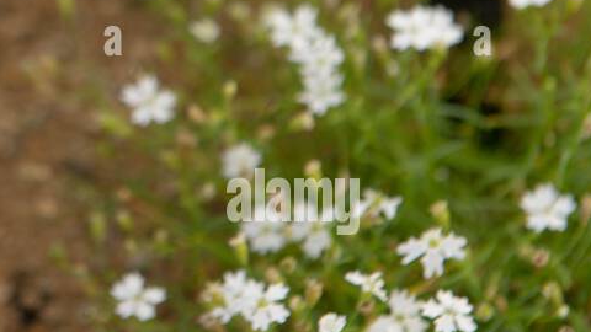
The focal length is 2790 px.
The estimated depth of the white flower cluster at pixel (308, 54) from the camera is 63.1 cm.
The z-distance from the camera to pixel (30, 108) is 75.6 cm.
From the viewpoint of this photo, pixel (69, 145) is 74.0 cm away.
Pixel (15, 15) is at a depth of 78.9 cm.
